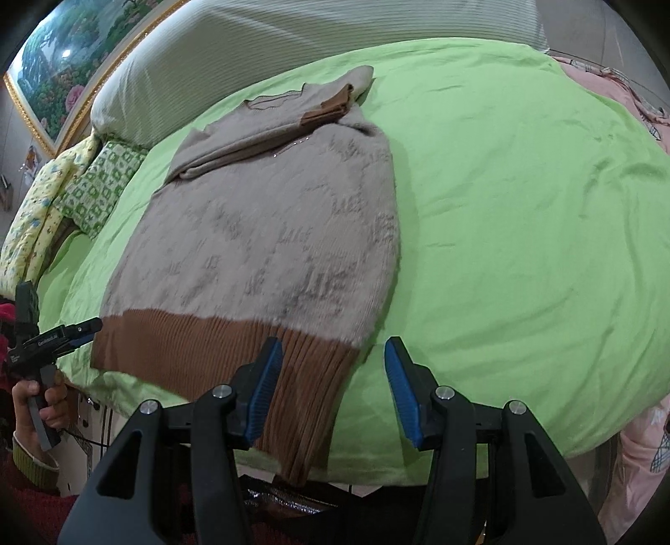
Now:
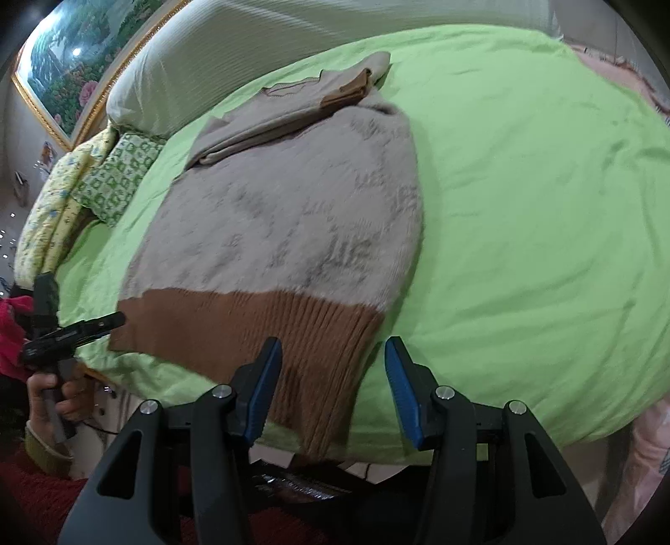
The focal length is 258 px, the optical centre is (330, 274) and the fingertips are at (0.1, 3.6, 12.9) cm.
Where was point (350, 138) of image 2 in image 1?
[329, 159]
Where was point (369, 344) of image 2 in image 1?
[344, 379]
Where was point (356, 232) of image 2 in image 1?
[332, 263]
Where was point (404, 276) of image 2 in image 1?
[379, 310]
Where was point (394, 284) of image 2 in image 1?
[369, 319]
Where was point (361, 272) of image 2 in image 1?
[336, 304]
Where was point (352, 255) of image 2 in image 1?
[328, 287]
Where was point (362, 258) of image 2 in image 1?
[338, 290]
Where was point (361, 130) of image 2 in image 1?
[340, 151]
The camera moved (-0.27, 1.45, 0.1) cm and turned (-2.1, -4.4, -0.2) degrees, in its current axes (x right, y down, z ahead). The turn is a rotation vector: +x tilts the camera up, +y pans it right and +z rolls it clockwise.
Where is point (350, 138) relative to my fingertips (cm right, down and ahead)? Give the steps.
In image 1: (329, 159)
Lens distortion: too large to triangulate
Estimated depth ≈ 24.9 cm
Right of the camera ≈ 2.1 cm
Down from the camera ≈ -14.5 cm
From the fingertips = (right, down, depth) - fingertips = (2.1, -14.5, 24.9) - (0.1, 3.6, 12.9) = (2.0, -18.1, 12.0) cm
Between the fingers? no
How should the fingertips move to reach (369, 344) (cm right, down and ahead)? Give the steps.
In image 1: (344, 379)
Lens distortion: too large to triangulate
Estimated depth ≈ 13.2 cm
Right of the camera ≈ 2.1 cm
Down from the camera ≈ 3.7 cm
From the fingertips = (right, down, depth) - fingertips = (2.1, 3.7, 13.2) - (0.1, 3.6, 12.9) = (2.0, 0.1, 0.3) cm
Between the fingers? yes
